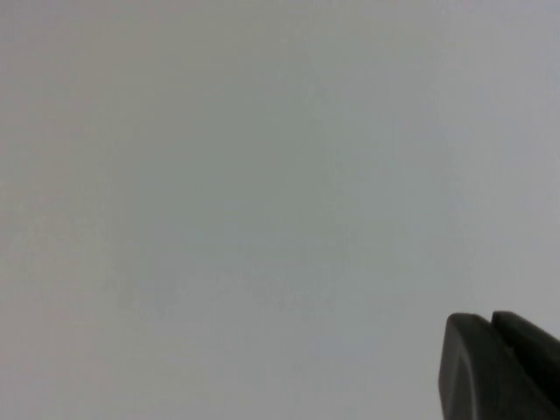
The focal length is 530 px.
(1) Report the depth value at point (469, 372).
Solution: 8.8 cm
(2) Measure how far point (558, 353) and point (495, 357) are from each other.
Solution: 1.2 cm
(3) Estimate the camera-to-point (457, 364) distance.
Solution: 10.2 cm
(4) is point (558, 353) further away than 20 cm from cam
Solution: No
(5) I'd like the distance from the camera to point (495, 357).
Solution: 8.9 cm
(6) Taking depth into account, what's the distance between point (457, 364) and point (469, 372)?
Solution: 1.4 cm
